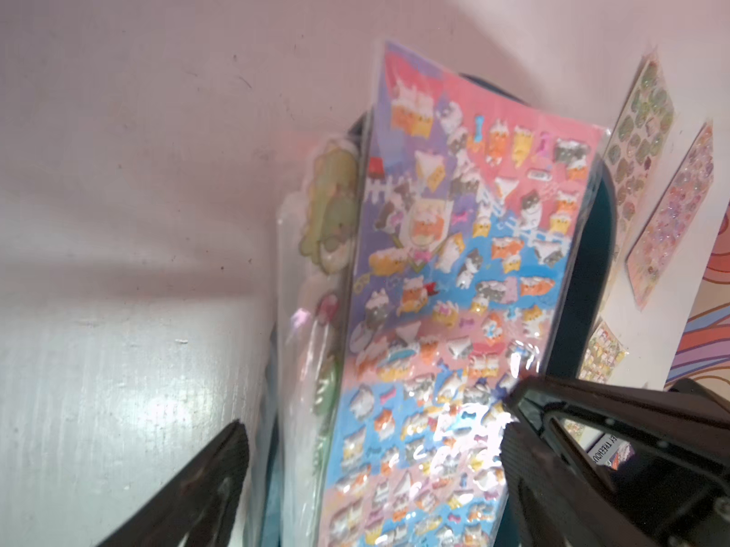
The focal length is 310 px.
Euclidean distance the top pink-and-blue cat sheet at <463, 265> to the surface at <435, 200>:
2.8 cm
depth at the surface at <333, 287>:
10.0 cm
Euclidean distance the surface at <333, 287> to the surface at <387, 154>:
4.3 cm
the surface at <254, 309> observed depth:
13.7 cm
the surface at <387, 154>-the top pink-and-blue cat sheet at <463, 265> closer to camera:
the surface at <387, 154>
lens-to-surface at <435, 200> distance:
10.3 cm
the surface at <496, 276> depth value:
12.2 cm
